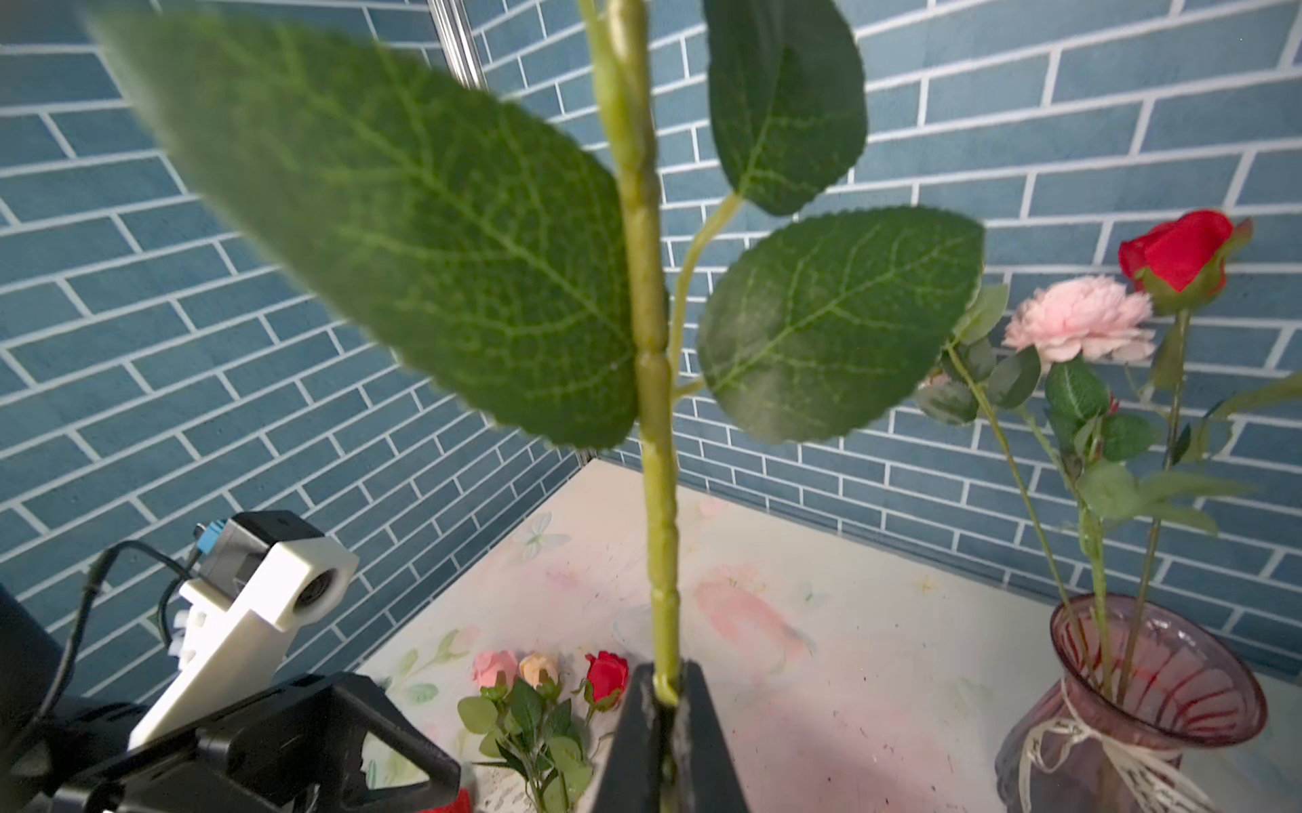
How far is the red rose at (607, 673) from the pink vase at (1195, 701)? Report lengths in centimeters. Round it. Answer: 50
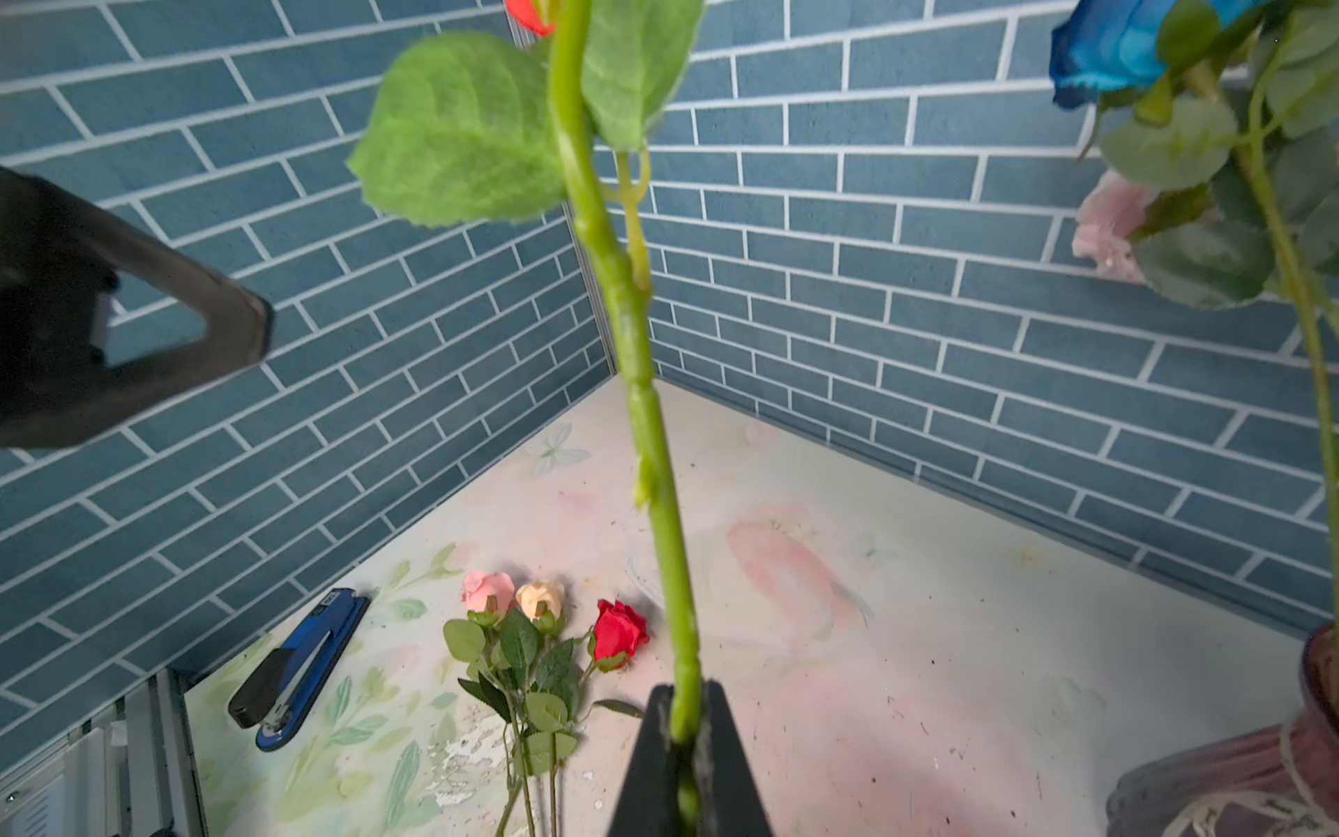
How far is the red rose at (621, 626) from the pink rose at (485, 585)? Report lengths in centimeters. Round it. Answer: 17
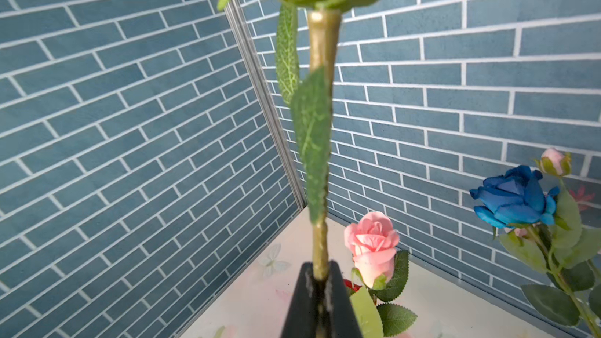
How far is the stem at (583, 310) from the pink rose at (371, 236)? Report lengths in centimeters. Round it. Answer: 20
